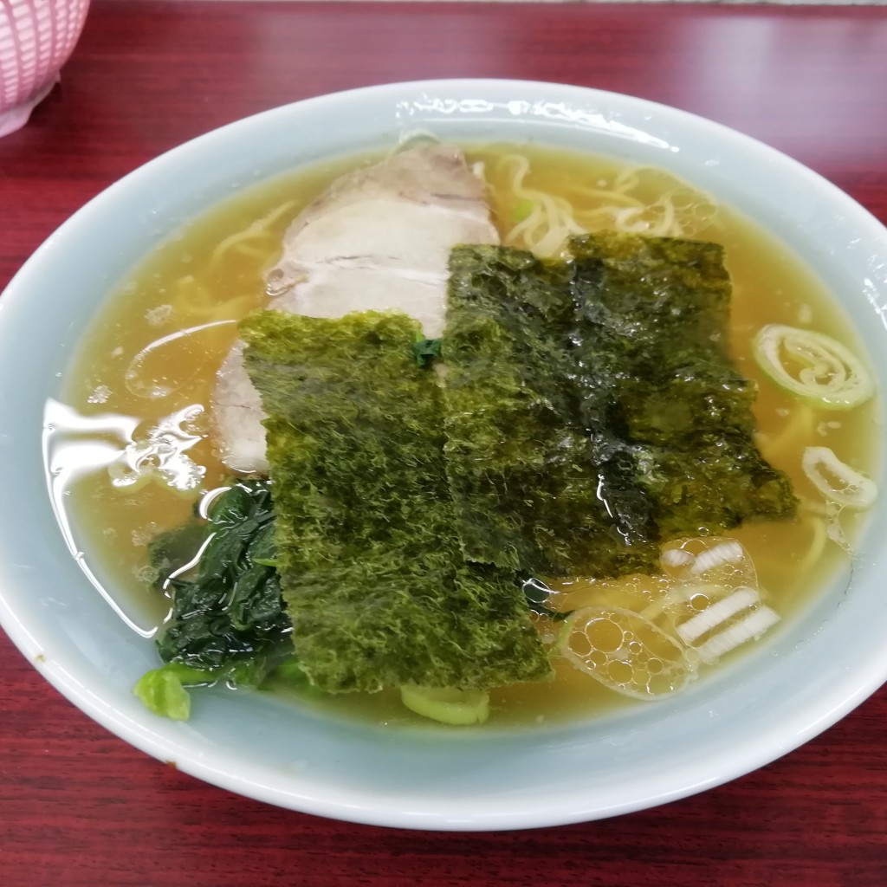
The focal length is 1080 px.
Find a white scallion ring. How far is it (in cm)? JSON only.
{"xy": [815, 365], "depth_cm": 20.9}
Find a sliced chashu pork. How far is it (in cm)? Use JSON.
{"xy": [361, 267], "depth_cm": 22.4}
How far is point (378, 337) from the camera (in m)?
0.20
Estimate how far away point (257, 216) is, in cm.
23.7
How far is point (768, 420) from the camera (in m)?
0.21
